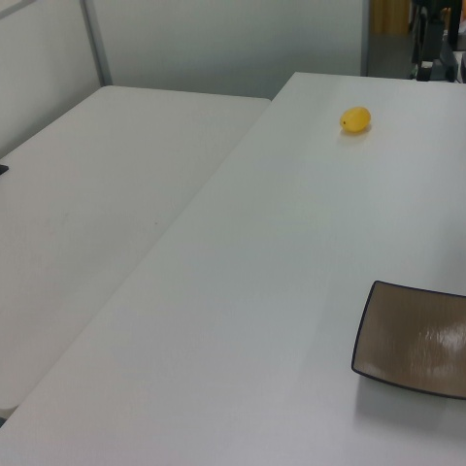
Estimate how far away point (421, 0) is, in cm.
94.3
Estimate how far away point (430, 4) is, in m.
0.939
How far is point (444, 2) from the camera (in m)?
0.936
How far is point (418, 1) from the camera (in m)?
0.947
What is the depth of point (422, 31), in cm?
97.5
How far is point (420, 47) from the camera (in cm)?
97.4
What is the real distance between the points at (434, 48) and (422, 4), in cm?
7.1
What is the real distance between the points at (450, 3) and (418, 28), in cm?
6.1
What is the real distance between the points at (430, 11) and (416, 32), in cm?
8.7
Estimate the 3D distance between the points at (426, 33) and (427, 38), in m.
0.008
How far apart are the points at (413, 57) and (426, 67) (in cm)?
10.0
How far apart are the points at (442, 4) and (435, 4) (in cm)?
1.1
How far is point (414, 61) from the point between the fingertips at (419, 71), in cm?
4.4
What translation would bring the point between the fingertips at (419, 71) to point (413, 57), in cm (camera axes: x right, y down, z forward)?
-0.4, -3.3, 3.1
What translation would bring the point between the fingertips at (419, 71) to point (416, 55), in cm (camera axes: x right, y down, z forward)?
0.1, -3.6, 2.8
